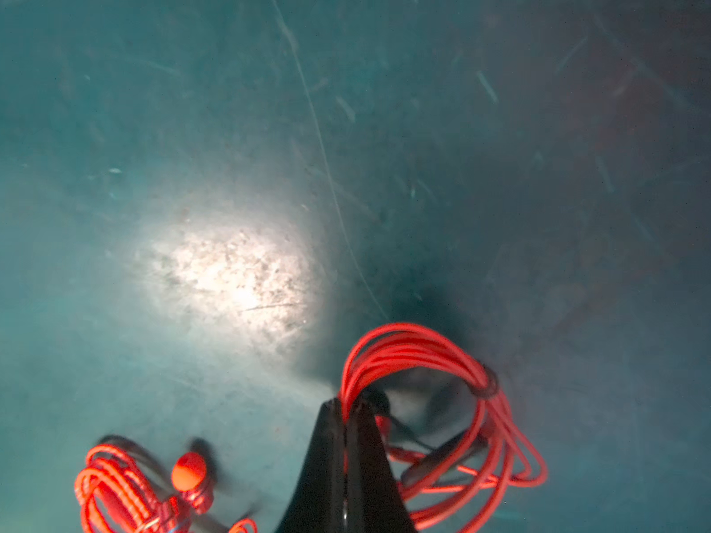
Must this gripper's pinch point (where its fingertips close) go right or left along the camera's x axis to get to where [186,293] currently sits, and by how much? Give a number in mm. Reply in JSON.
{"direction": "left", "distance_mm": 54}

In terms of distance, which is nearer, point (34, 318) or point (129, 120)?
point (129, 120)

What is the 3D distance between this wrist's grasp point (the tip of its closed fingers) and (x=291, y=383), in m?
0.025

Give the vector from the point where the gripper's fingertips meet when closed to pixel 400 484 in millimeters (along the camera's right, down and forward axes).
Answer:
(22, 20, 6)

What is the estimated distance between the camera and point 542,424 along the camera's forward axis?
0.116 m

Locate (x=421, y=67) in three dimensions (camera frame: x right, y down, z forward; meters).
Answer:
(0.018, -0.052, 0.082)

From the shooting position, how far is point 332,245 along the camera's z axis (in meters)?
0.098

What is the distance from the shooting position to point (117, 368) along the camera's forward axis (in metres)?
0.116

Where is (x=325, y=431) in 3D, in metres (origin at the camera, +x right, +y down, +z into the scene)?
(-0.008, 0.039, 0.078)

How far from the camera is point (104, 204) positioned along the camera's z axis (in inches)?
3.77

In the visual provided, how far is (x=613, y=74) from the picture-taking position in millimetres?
83

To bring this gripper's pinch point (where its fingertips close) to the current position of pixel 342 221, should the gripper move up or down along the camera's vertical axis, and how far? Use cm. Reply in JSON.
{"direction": "up", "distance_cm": 6.0}

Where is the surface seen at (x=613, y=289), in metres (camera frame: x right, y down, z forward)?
(0.079, 0.006, 0.100)

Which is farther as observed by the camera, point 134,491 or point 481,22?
point 134,491

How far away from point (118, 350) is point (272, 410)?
0.066 meters

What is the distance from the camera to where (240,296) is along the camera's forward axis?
10.4 cm

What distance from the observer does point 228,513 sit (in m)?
0.135

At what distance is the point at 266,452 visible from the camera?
4.90 inches

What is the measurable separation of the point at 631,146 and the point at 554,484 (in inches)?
4.48

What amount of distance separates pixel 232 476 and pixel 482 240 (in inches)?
5.33

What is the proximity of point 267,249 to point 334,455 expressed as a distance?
0.060 metres

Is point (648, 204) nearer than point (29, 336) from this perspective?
Yes

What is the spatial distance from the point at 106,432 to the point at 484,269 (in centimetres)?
16.7

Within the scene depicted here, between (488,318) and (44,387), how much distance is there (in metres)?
0.182

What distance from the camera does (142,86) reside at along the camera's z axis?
0.085 metres
